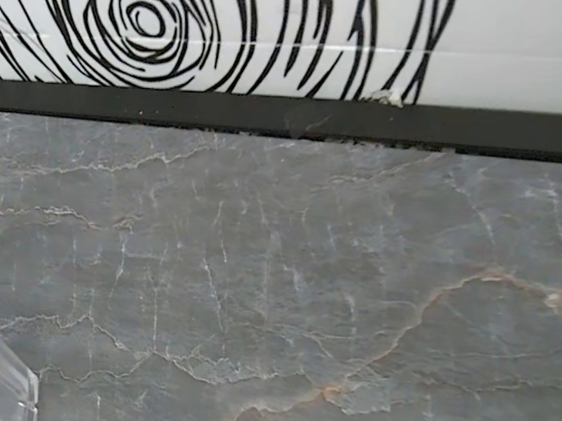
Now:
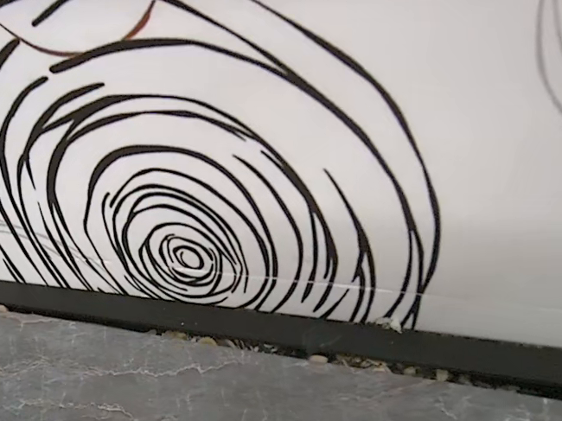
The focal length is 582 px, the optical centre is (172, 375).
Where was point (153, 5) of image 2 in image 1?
out of view
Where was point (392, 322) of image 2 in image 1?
[391, 94]
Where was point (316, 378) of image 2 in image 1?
[304, 160]
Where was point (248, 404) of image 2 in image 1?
[224, 195]
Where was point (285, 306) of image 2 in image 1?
[264, 84]
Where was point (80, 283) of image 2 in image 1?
[12, 69]
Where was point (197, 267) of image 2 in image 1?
[157, 34]
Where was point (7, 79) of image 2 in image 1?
out of view
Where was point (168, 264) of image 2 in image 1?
[120, 32]
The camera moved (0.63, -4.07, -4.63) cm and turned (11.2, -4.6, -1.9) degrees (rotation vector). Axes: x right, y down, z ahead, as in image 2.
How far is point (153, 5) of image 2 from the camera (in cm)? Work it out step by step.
Same point in image 1: out of view, so can't triangulate
Depth ≈ 25.7 cm
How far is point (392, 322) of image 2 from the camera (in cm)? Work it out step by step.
Same point in image 1: (391, 94)
Lens distortion: small, but non-square pixels can throw off triangulation
Depth ≈ 36.1 cm
